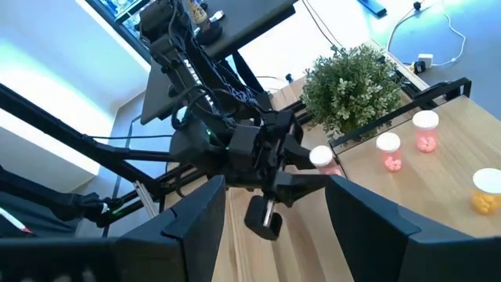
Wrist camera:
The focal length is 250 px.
### Up or down from the gripper's aim in the wrist cam: how far to the orange bottle at column 484, row 190 in centimetres? No need to be exact. Return JSON. Count up as positive.
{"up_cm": -7}

### How far does the orange bottle at column 484, row 190 sit to either side of the jaws in centimetres? No need to be exact. Return JSON. Count left as positive.
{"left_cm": -21}

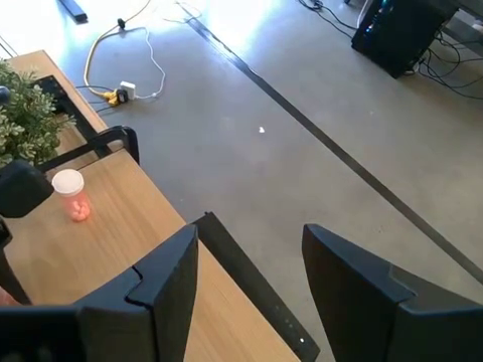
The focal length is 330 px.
### How far does the white cap at column 67, row 181 sit to either side of the jaws in centimetres? No need to be exact. Return JSON. Positive means left.
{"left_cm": 15}

